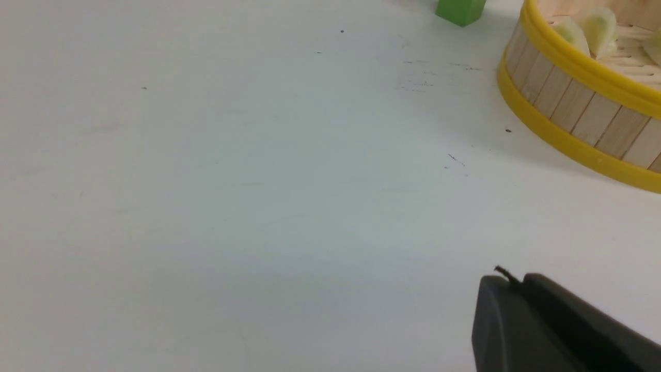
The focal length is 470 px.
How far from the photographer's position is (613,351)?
81 mm

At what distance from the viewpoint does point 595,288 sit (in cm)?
26.1

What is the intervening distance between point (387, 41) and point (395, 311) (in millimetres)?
277

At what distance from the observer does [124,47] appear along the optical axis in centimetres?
38.0

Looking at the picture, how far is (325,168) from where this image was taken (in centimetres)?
30.5

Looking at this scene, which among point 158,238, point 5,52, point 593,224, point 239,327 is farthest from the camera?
point 5,52

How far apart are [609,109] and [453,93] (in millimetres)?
113

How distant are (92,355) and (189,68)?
233 millimetres

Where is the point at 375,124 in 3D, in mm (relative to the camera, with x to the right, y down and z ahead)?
(31, -49, 342)

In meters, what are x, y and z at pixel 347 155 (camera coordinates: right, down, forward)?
(0.010, -0.024, 0.316)

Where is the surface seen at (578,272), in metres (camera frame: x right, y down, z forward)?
(0.140, 0.046, 0.268)

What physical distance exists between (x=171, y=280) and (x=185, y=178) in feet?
0.240

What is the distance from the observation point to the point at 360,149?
32.2cm

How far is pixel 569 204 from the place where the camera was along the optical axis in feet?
1.005

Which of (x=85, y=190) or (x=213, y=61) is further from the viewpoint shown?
(x=213, y=61)

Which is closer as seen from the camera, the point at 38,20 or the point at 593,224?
the point at 593,224

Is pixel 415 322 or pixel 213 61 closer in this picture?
pixel 415 322

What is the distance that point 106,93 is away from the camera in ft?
1.105

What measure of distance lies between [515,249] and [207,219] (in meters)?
0.179

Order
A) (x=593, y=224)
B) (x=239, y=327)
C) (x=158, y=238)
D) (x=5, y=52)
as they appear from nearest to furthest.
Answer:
(x=239, y=327), (x=158, y=238), (x=593, y=224), (x=5, y=52)

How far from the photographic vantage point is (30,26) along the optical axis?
392 millimetres

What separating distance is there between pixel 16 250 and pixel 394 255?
0.198 m

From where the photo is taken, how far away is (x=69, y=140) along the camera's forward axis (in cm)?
30.0
